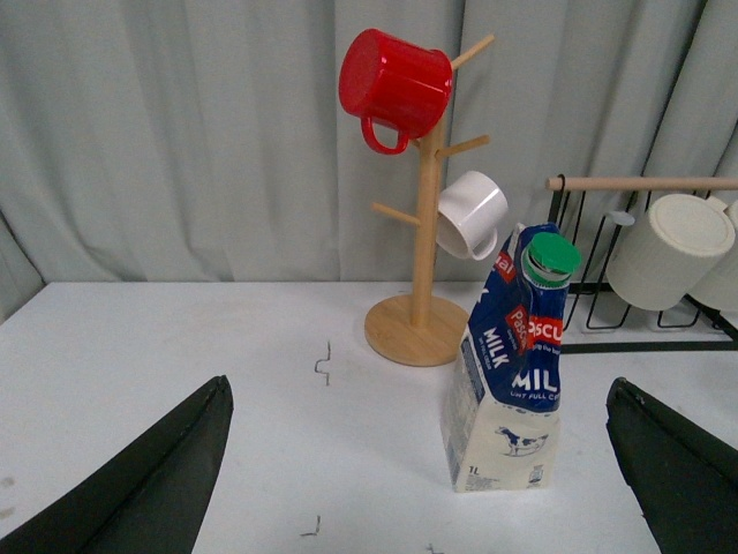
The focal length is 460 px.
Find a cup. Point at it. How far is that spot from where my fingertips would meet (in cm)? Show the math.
Where the fingertips would meet: pixel (409, 381), depth ≈ 10.2 cm
Cup: pixel (393, 81), depth ≈ 34.9 cm
Ahead = object depth - fingertip depth = 34.9 - 10.2 = 24.7 cm
Right of the fingertips ≈ 1.0 cm
Down from the fingertips ≈ -17.6 cm
Straight-line distance = √(ahead² + right² + down²) = √(24.7² + 1.0² + (-17.6)²) = 30.3 cm
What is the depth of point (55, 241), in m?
0.59
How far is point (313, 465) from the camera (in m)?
0.39
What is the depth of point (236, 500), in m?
0.36
